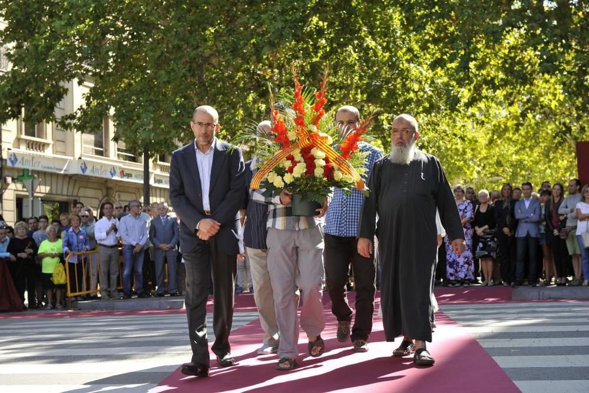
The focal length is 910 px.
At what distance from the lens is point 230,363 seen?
8.05 metres

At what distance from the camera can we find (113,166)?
126 feet

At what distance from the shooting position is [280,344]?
306 inches

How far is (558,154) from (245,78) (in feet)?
69.3

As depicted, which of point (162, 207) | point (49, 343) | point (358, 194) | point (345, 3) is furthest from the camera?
point (345, 3)

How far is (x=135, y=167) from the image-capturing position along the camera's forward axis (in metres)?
40.8

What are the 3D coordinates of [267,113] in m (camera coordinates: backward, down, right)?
(-27.53, -2.51, -0.81)

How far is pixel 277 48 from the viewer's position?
22.1 m

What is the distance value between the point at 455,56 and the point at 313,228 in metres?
13.9

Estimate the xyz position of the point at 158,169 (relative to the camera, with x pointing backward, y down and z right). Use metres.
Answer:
(-43.97, -1.28, -6.58)

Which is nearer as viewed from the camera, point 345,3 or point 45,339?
point 45,339

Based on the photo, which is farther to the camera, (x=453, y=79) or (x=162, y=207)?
(x=453, y=79)

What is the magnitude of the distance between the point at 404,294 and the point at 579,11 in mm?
16157

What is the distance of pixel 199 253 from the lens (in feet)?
25.1

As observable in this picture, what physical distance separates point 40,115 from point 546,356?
2012 centimetres

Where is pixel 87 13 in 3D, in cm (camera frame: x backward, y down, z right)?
(-2375, -476, -540)

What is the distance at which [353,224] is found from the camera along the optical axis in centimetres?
869

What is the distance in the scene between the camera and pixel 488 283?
1997 cm

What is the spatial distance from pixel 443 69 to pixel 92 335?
14479mm

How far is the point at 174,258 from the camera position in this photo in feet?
65.4

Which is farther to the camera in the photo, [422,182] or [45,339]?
[45,339]

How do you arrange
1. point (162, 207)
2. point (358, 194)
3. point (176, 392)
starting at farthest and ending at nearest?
point (162, 207) > point (358, 194) > point (176, 392)

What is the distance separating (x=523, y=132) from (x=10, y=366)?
3148 centimetres
